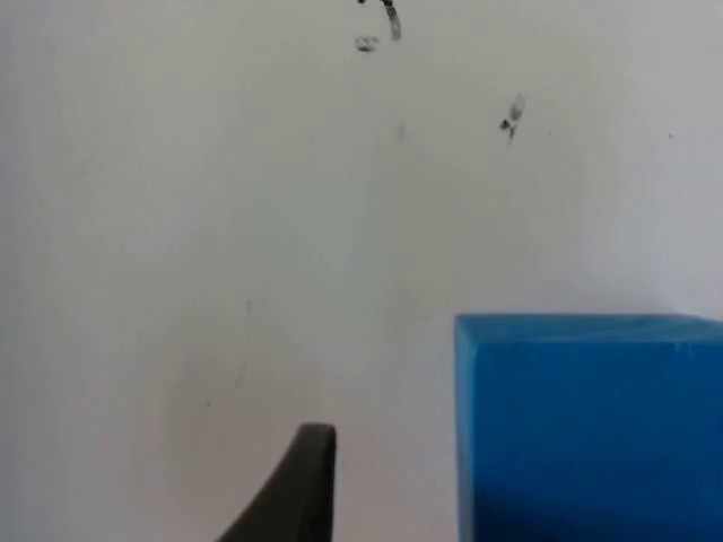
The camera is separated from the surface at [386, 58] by 6.4 inches.
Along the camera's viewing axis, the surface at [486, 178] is 6.3 inches out.
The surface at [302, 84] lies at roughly 6.5 inches from the camera.
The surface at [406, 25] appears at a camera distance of 6.4 inches.
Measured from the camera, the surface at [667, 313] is 6.1 inches away.
